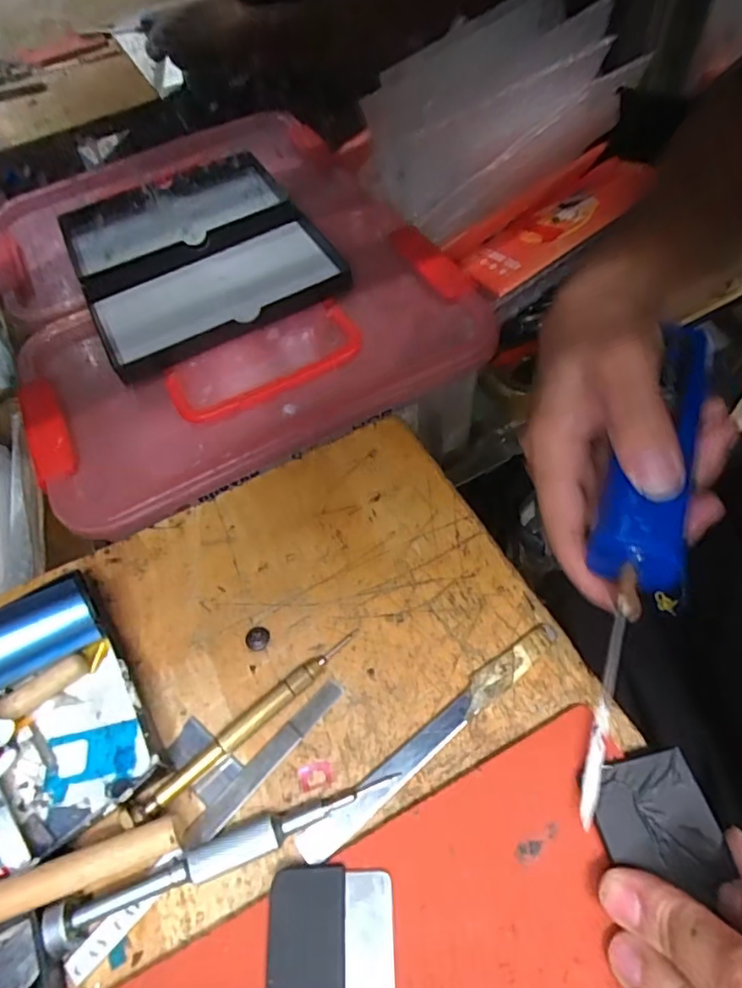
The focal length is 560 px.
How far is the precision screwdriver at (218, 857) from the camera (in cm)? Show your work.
Edges: (45, 947), (393, 775)
True span parallel to the image plane ≈ 14.0 cm
Apparent span = √((393 - 45)² + (947 - 775)²) = 388 px
Depth = focal length × true span / apparent span = 560 × 14.0 / 388 = 20.2 cm
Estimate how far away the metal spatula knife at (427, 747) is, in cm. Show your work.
Edges: (301, 858), (553, 631)
True span parallel to the image plane ≈ 13.5 cm
Apparent span = √((553 - 301)² + (858 - 631)²) = 339 px
Depth = focal length × true span / apparent span = 560 × 13.5 / 339 = 22.3 cm
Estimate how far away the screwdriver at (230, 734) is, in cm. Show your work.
Edges: (129, 818), (352, 637)
True span parallel to the image plane ≈ 11.7 cm
Apparent span = √((352 - 129)² + (818 - 637)²) = 287 px
Depth = focal length × true span / apparent span = 560 × 11.7 / 287 = 22.8 cm
